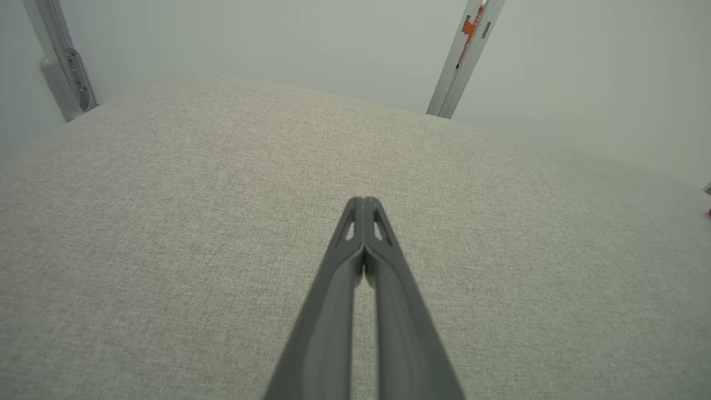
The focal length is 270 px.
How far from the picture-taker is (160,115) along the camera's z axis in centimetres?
29.2

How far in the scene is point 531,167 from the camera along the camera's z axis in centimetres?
35.4

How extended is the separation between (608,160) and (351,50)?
581 millimetres

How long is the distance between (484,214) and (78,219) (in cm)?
32.3

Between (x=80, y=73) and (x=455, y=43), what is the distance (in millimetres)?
1018

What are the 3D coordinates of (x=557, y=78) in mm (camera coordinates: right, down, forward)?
(520, -289, 680)

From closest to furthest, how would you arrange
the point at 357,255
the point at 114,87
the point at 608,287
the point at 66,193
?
the point at 357,255
the point at 66,193
the point at 608,287
the point at 114,87

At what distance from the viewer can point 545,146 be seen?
43.8cm

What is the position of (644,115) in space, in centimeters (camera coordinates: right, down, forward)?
(81.4, -21.0, 72.3)

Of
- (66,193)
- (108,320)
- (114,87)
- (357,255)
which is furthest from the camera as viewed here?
(114,87)

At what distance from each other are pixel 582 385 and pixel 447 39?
0.688 metres

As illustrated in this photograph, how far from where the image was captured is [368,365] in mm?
151

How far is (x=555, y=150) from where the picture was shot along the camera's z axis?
436 mm

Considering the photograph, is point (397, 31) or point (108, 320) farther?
point (397, 31)

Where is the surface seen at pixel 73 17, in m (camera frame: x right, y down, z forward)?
(-0.721, -0.443, 0.644)

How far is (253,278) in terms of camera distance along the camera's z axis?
0.564 ft

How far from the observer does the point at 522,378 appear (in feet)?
0.529

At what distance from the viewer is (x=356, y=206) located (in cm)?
9.6

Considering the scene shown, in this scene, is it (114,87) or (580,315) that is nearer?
(580,315)

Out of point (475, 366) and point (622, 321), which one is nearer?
point (475, 366)

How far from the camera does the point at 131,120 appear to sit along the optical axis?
0.278 metres

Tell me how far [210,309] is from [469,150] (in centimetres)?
33.1

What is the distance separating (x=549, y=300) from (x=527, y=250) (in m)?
0.045
